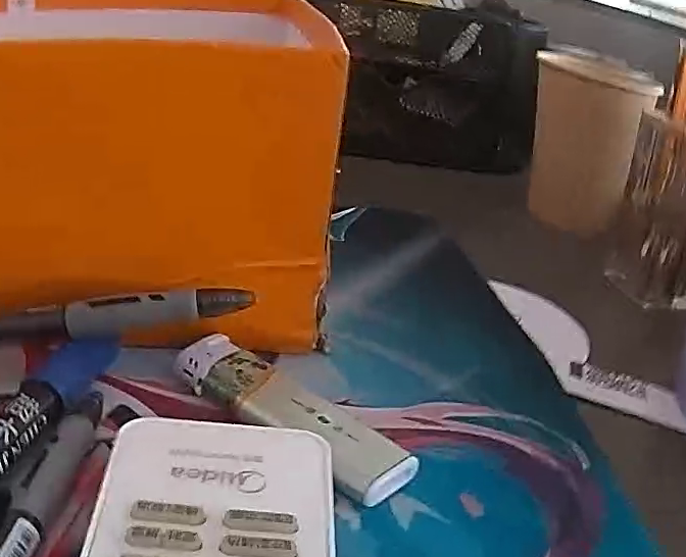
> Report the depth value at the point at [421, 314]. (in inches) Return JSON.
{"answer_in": 11.9}
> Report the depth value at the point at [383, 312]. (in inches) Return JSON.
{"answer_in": 11.8}
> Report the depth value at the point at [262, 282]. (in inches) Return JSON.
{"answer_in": 9.7}
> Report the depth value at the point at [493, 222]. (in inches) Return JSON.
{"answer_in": 16.8}
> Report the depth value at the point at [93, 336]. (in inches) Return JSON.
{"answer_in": 8.8}
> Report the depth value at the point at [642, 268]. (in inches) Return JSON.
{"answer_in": 14.2}
